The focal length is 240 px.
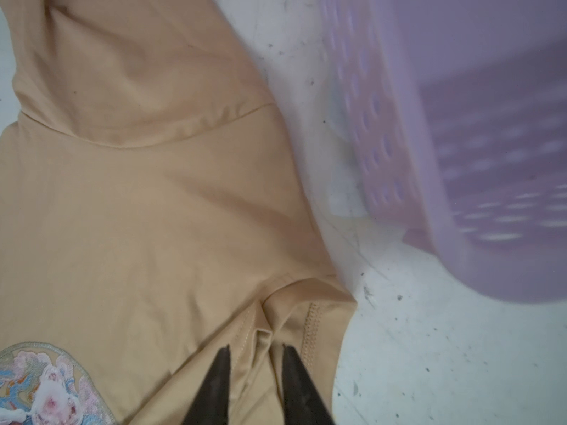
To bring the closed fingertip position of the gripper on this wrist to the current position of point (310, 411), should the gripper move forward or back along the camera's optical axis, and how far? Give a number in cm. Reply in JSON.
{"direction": "back", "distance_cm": 3.0}

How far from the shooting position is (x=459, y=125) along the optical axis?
0.138m

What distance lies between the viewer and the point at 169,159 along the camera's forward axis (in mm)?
150

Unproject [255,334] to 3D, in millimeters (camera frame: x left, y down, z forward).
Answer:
(17, 66, 134)

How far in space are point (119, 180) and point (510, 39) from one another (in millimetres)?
232

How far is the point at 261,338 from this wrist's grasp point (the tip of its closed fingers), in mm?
48

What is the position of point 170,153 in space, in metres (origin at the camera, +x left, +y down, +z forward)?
(0.075, -0.036, 0.150)

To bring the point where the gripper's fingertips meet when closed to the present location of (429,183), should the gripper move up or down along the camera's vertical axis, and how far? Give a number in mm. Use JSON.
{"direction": "up", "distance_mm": 61}

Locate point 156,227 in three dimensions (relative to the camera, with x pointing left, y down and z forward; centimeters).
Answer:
(8.5, 0.9, 15.0)

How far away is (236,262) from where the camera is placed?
14.6 centimetres

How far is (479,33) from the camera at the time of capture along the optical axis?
0.455 ft

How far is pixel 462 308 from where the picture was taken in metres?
0.139

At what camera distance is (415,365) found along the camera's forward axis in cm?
14.0

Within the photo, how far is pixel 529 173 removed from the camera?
136 mm

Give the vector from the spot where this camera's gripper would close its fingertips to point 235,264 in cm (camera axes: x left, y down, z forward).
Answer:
(1.9, -2.4, 5.5)

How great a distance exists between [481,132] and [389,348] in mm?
118

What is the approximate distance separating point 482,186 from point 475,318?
6.6 centimetres

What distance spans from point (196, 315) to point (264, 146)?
4.31 inches

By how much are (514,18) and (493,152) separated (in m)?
0.062

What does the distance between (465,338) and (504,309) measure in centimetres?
2.4

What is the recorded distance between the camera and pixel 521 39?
5.42 inches

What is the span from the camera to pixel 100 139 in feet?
0.503
